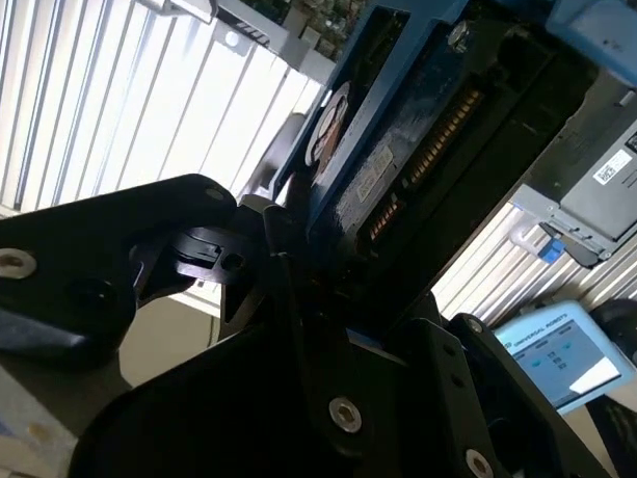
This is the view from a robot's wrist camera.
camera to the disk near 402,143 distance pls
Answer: ~0.095 m
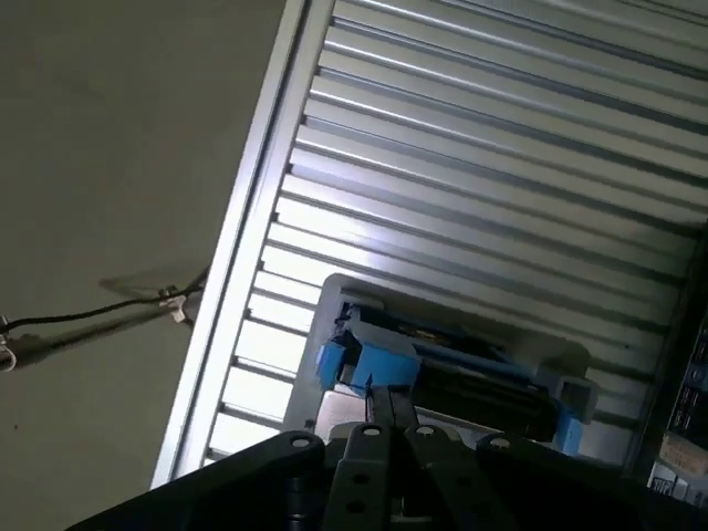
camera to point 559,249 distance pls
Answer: ~0.339 m
